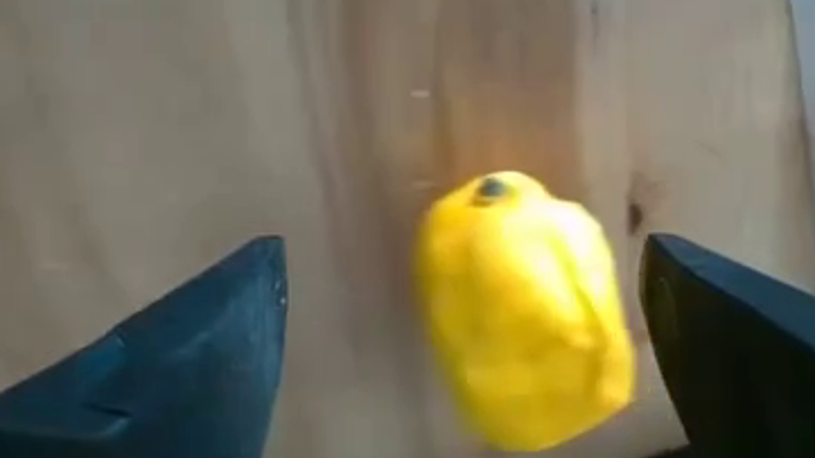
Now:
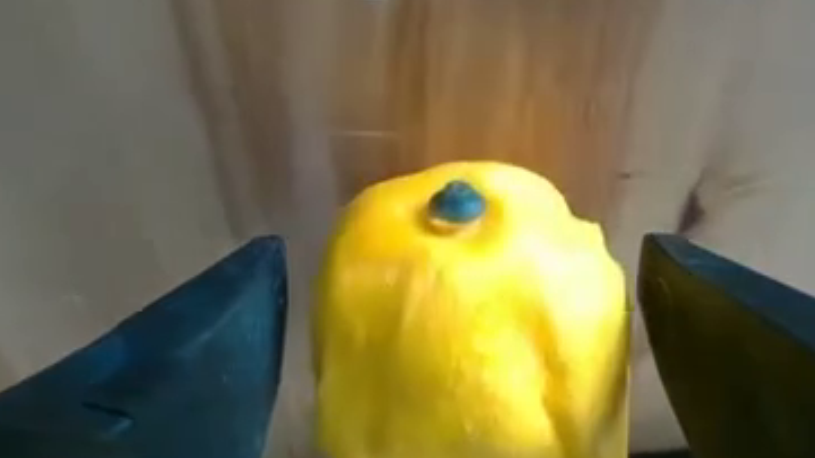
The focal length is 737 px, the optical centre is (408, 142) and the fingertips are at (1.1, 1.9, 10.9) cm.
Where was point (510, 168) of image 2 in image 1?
[515, 173]
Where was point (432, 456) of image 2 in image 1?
[514, 344]
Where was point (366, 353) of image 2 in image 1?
[459, 283]
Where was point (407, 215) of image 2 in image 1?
[463, 200]
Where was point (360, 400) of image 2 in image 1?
[462, 312]
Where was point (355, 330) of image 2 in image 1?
[447, 272]
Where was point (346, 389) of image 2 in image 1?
[453, 317]
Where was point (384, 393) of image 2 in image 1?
[475, 304]
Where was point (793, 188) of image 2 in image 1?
[691, 186]
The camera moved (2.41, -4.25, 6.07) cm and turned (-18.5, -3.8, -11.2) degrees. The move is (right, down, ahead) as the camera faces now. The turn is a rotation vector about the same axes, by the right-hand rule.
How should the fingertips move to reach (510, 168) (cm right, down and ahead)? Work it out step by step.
Same point in image 1: (515, 173)
Lens distortion: small
Without the rotation = (515, 173) rotated by (18.5, 3.8, 11.2) degrees = (586, -43)
Shift in y = -43 - 168 = -211 px
Pixels from centre = -43 - 142 = -185 px
Depth = (focal length · move down - pixels from centre · move ahead) / shift = (737 · (-4.25) - (-185) · 6.07) / (-211) = (-3132.25 - (-1122.95)) / (-211) = -2009.3 / (-211) = 9.5 cm
Right of the camera = (x - centre x) · depth / focal length = (510 - 408) · 9.5 / 737 = 1.3 cm
Down from the camera = (y - centre y) · depth / focal length = (168 - 142) · 9.5 / 737 = 0.3 cm
Offset = (right, down, depth) - fingertips = (1.3, 0.3, 9.5) - (1.1, 1.9, 10.9) = (0.2, -1.6, -1.4) cm
Between the fingers? no
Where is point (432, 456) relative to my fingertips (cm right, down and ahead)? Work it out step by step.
Same point in image 1: (514, 344)
Lens distortion: small
Without the rotation = (514, 344) rotated by (18.5, 3.8, 11.2) degrees = (542, 124)
Shift in y = 124 - 456 = -332 px
Pixels from centre = 124 - 142 = -18 px
Depth = (focal length · move down - pixels from centre · move ahead) / shift = (737 · (-4.25) - (-18) · 6.07) / (-332) = (-3132.25 - (-109.26)) / (-332) = -3022.99 / (-332) = 9.1 cm
Right of the camera = (x - centre x) · depth / focal length = (432 - 408) · 9.1 / 737 = 0.3 cm
Down from the camera = (y - centre y) · depth / focal length = (456 - 142) · 9.1 / 737 = 3.9 cm
Offset = (right, down, depth) - fingertips = (0.3, 3.9, 9.1) - (1.1, 1.9, 10.9) = (-0.8, 2.0, -1.8) cm
Between the fingers? maybe
